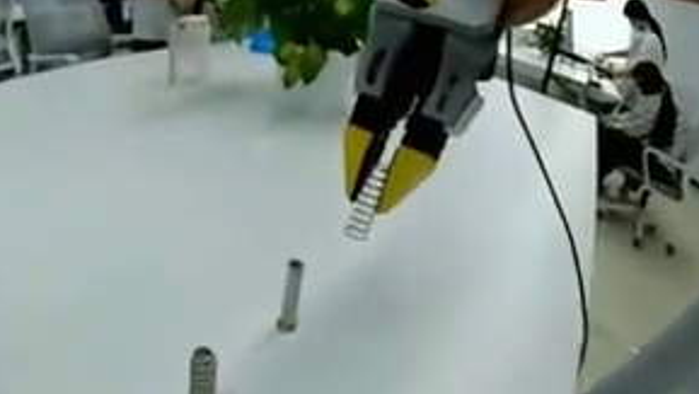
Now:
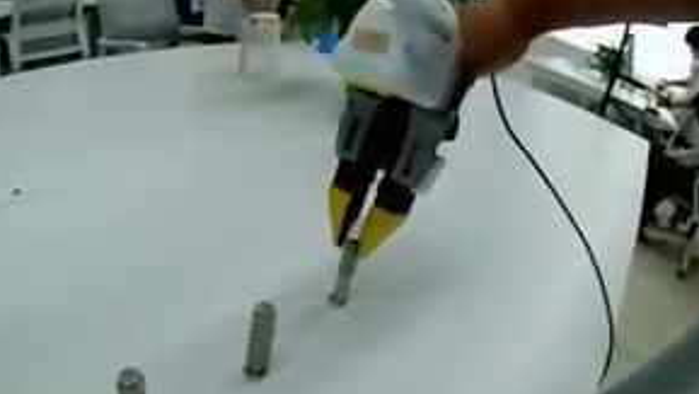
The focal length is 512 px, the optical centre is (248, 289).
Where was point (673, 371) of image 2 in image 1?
[658, 364]
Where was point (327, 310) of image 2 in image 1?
[279, 335]
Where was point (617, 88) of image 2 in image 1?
[558, 64]
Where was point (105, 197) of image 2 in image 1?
[37, 226]
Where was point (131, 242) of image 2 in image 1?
[67, 276]
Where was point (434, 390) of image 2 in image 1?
out of view
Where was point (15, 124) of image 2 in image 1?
out of view
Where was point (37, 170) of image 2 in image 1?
out of view
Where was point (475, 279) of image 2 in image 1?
[437, 281]
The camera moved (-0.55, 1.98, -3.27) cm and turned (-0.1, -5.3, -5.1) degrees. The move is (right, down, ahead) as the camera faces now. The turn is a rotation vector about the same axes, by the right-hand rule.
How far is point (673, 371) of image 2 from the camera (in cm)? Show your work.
Match in image 1: (658, 364)
Lens distortion: too large to triangulate
Estimated depth ≈ 28.8 cm
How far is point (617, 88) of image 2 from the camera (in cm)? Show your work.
Match in image 1: (558, 64)
Lens distortion: too large to triangulate
Estimated depth ≈ 245.9 cm
